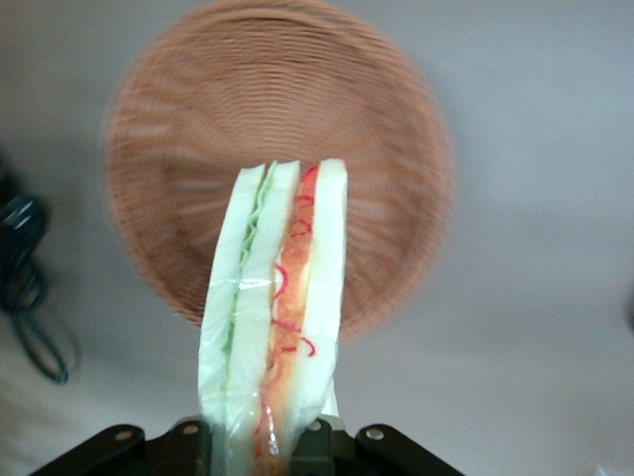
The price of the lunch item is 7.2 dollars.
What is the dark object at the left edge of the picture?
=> A bundled black cable
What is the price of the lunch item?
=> 7.2 dollars
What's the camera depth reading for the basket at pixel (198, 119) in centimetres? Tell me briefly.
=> 35cm, roughly.
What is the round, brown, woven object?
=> It is a wicker-style basket.
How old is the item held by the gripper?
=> The photo doesn't show how old it is, so I can't tell.
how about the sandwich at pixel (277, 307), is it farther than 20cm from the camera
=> No
